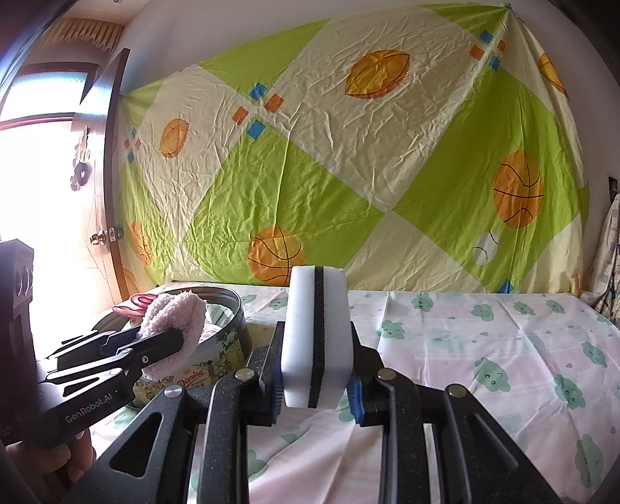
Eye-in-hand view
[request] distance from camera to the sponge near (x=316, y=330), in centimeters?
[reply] 9.0 centimeters
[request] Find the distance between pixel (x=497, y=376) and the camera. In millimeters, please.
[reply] 192 millimeters
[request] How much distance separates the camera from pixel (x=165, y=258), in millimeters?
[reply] 668 millimeters
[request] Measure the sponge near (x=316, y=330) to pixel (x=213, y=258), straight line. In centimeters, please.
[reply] 57.2 centimeters
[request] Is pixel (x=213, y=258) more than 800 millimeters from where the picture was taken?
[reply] nope
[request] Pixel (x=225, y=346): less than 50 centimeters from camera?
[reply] yep
